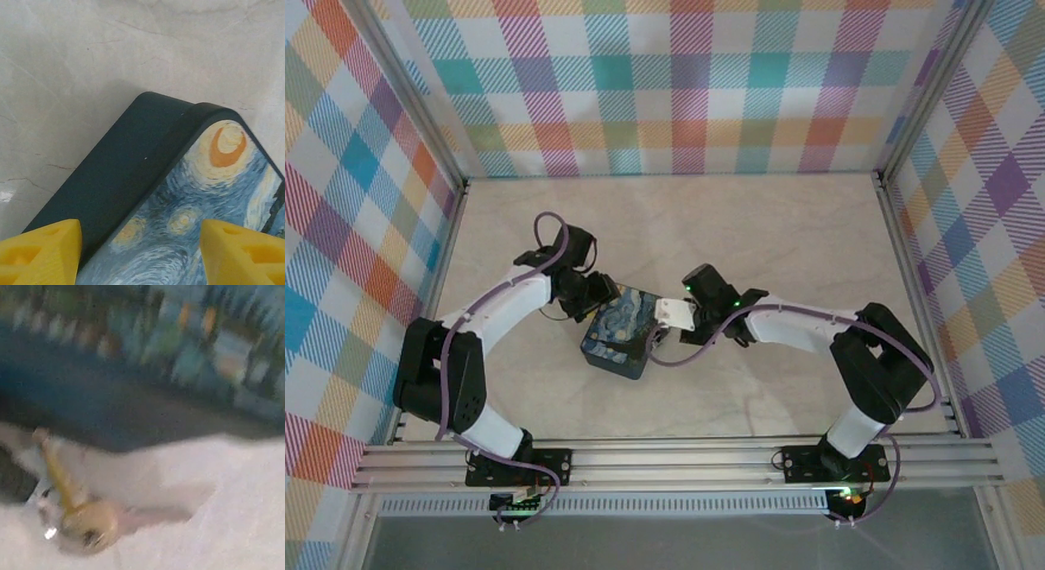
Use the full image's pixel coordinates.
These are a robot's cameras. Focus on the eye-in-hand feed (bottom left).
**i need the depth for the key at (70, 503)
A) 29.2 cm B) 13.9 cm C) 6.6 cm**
B)

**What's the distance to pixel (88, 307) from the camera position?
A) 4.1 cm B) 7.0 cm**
B)

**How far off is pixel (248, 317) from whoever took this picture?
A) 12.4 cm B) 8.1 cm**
B)

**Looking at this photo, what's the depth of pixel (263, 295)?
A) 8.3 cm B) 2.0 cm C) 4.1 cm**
A)

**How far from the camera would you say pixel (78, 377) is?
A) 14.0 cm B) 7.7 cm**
B)

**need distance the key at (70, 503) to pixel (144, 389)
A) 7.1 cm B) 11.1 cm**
A)

